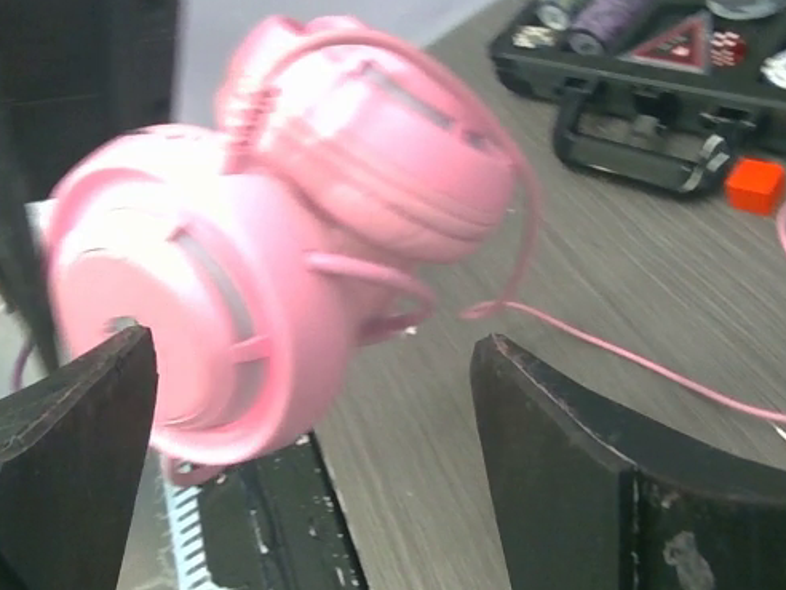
Is `depth(the small orange block at <754, 186>) - depth(the pink headset)` positive or negative?

positive

The gripper is over the small orange block at <754, 186> and must go to the pink headset. Which way across the image should it move, right or left?

left

For a person facing the camera, which one is on their left, the small orange block at <754, 186> or the pink headset?

the small orange block

Suppose someone insists the small orange block at <754, 186> is not closer to the camera than the pink headset. Are they right or wrong?

right

